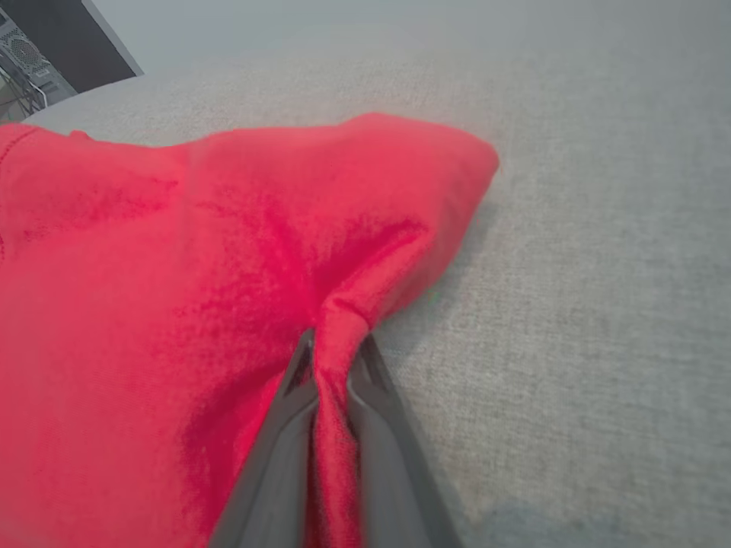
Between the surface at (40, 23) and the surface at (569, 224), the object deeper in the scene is the surface at (40, 23).
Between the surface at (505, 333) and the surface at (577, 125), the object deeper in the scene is the surface at (577, 125).
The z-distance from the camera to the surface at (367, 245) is 10 centimetres.
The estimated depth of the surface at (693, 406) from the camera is 9 centimetres.
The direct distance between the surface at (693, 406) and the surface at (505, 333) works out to 4 centimetres.
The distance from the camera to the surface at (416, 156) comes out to 10 centimetres.
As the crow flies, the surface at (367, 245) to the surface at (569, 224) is 7 centimetres.
